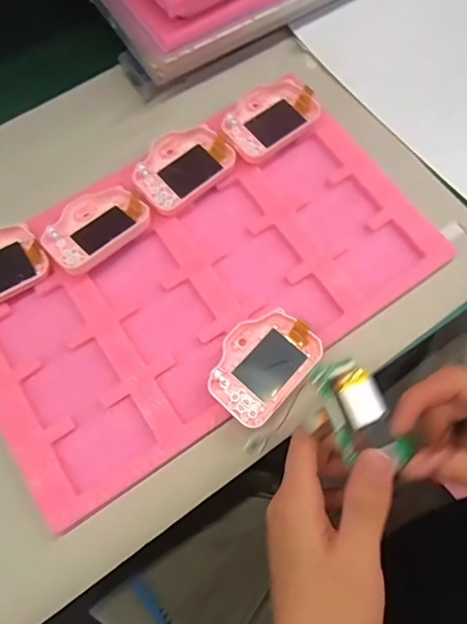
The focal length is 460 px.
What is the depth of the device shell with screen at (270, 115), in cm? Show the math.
Endpoints: (233, 146), (310, 88)
Physical size ≈ 8.7 cm
Size in the image = √((310 - 233)² + (146 - 88)²) = 96 px
Distance = focal length × physical size / size in the image = 460 × 8.7 / 96 = 41.7 cm
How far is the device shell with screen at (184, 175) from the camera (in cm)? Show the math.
Endpoints: (142, 195), (224, 134)
Physical size ≈ 8.8 cm
Size in the image = √((224 - 142)² + (195 - 134)²) = 102 px
Distance = focal length × physical size / size in the image = 460 × 8.8 / 102 = 39.7 cm
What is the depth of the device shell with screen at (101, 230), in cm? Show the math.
Endpoints: (50, 257), (136, 196)
Physical size ≈ 8.7 cm
Size in the image = √((136 - 50)² + (257 - 196)²) = 105 px
Distance = focal length × physical size / size in the image = 460 × 8.7 / 105 = 38.1 cm
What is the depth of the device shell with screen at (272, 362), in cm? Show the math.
Endpoints: (302, 320), (224, 408)
Physical size ≈ 8.8 cm
Size in the image = √((302 - 224)² + (408 - 320)²) = 118 px
Distance = focal length × physical size / size in the image = 460 × 8.8 / 118 = 34.3 cm
